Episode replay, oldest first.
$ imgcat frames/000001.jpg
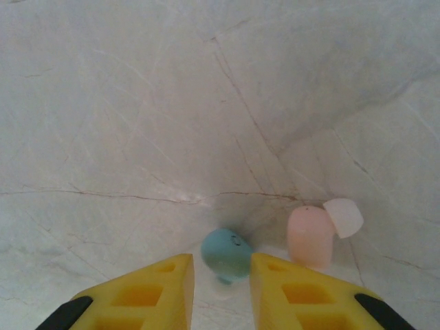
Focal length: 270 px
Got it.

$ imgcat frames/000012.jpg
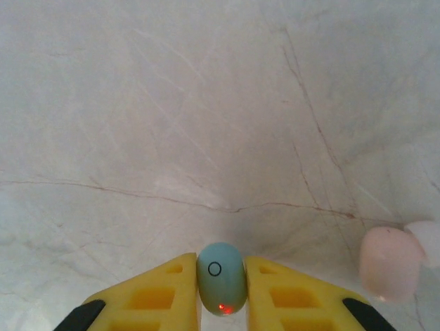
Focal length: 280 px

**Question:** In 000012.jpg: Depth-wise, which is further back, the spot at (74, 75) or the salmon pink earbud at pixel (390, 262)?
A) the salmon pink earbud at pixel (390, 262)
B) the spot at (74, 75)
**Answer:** B

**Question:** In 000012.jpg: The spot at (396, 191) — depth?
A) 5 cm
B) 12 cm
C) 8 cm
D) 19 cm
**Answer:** C

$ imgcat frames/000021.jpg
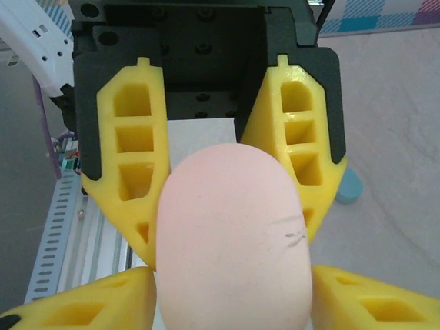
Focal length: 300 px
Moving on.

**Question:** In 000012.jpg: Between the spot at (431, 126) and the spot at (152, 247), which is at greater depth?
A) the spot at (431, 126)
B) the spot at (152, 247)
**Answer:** B

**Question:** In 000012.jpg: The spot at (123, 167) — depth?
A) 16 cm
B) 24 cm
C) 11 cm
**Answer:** C

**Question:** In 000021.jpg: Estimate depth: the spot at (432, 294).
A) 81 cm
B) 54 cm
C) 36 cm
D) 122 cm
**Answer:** C

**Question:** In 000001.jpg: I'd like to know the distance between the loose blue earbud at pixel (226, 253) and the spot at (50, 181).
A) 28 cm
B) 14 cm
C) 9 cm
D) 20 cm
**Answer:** C

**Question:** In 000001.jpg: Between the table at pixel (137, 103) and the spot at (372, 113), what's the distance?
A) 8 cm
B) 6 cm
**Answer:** A

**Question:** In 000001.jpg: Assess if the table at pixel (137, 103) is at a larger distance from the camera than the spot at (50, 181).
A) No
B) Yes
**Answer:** A

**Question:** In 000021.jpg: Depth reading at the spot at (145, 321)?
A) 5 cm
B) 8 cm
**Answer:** B

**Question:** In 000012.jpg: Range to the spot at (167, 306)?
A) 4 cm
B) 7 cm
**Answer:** B

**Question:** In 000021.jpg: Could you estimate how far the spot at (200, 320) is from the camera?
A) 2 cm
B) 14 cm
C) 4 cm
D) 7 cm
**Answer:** D

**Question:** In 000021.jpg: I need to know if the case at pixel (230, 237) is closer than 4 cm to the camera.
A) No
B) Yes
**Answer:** A

